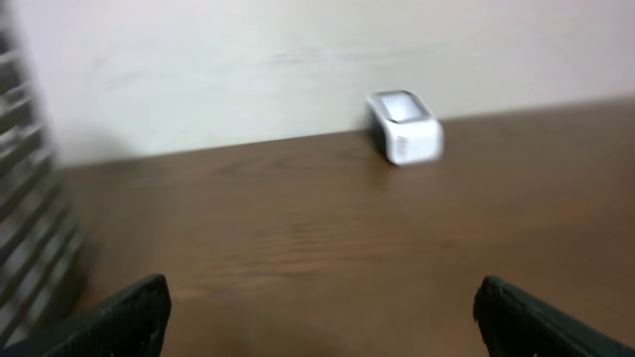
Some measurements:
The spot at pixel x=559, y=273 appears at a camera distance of 0.313 m.
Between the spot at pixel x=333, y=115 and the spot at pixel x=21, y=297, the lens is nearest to the spot at pixel x=21, y=297.
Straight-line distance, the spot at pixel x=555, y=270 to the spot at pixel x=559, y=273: 0.004 m.
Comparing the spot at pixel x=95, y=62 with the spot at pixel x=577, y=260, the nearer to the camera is the spot at pixel x=577, y=260.
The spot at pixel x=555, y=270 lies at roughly 0.315 m from the camera.
